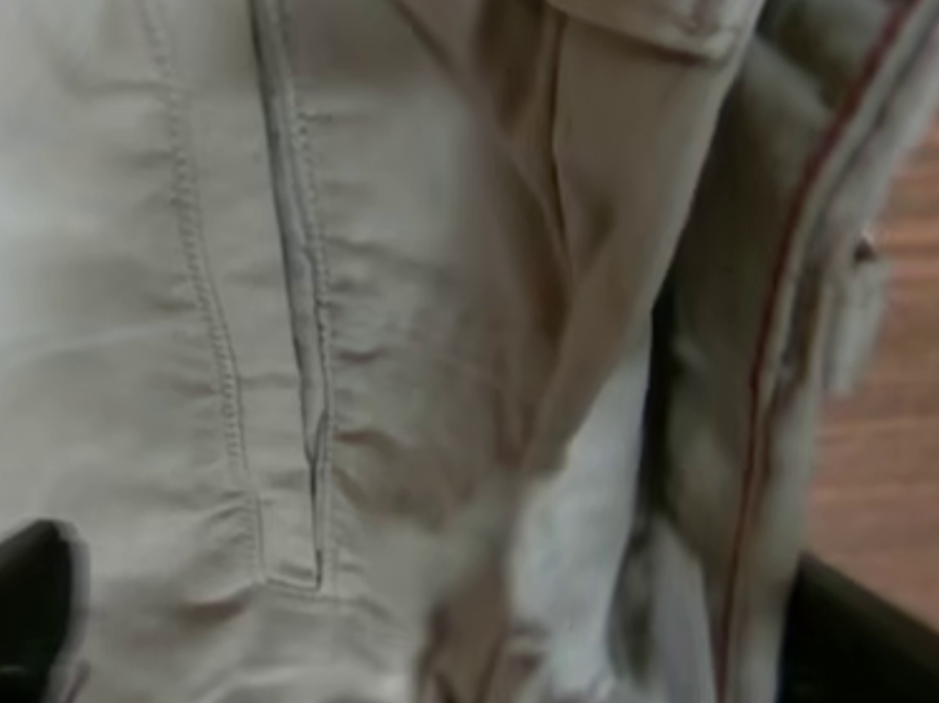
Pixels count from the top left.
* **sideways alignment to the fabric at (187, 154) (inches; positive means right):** -2.1
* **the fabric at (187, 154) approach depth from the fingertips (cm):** 11.5
